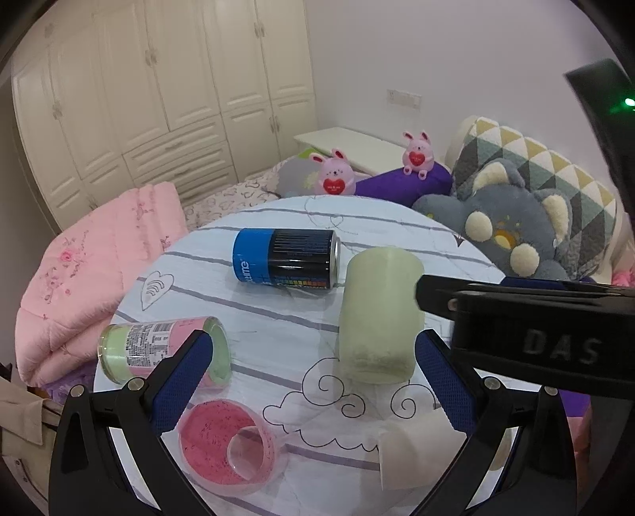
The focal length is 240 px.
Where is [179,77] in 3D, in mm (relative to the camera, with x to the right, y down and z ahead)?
(-898, -1242, 1115)

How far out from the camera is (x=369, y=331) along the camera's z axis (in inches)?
6.55

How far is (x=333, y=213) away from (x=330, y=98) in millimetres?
1646

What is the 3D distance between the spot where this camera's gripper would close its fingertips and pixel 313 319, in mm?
121

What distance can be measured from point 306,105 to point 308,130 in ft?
0.74

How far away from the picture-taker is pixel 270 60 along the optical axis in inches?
52.79

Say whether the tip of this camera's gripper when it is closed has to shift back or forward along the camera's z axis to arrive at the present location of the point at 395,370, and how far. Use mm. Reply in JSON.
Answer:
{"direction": "forward", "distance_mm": 23}

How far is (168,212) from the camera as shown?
957 millimetres

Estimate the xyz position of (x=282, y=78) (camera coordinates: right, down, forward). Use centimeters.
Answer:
(-22.7, -139.8, 148.2)

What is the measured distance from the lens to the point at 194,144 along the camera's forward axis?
58.60 inches

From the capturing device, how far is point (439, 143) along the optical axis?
0.99 m

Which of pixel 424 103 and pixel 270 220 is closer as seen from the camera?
pixel 270 220

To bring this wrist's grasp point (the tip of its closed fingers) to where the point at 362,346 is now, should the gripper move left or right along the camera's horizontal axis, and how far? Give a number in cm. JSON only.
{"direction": "right", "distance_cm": 3.6}

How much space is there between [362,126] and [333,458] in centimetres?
169.4

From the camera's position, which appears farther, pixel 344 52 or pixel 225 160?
pixel 225 160

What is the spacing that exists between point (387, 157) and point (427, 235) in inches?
38.46

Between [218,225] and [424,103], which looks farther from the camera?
[424,103]

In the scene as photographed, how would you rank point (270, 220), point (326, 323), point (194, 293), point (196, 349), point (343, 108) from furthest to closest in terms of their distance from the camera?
1. point (343, 108)
2. point (270, 220)
3. point (194, 293)
4. point (326, 323)
5. point (196, 349)

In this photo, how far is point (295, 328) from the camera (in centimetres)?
24.2

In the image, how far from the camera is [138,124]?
1163mm

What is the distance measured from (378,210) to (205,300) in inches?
11.17

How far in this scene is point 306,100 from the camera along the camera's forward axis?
1692 mm

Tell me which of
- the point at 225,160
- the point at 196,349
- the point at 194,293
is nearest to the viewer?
the point at 196,349

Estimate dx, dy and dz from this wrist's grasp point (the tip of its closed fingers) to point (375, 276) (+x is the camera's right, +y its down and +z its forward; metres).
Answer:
(0.050, -0.023, 0.060)

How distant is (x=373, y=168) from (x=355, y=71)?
798 millimetres

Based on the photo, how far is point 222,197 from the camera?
138.3cm

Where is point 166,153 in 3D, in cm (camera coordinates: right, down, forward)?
(-104.8, -77.6, 140.5)
